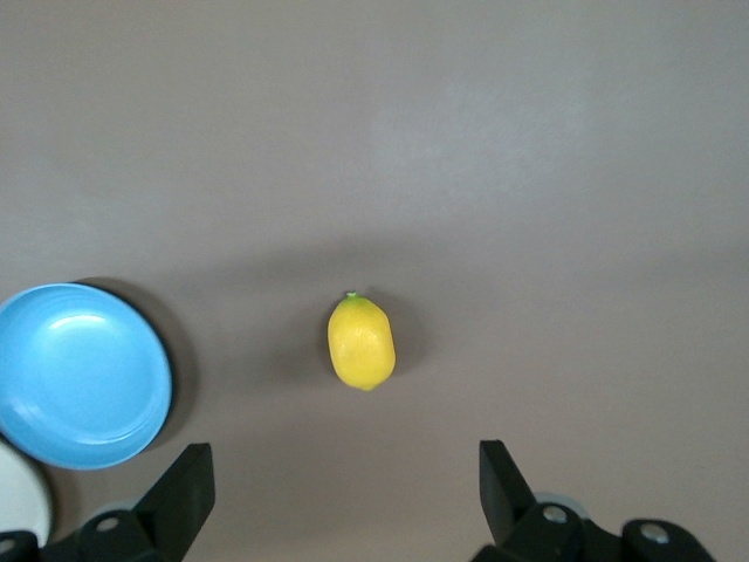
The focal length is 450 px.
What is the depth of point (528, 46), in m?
0.399
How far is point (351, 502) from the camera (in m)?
0.486
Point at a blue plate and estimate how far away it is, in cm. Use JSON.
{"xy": [80, 375], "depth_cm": 46.5}
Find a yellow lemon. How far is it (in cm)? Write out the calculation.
Pixel: (362, 341)
Endpoints: (352, 291), (368, 390)
Span in pixels = √((368 − 352)² + (390 − 291)²) = 100 px
Physical span ≈ 9.1 cm
Depth = focal length × physical span ÷ span in pixels = 450 × 9.1 ÷ 100 = 41.0 cm
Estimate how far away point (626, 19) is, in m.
0.391
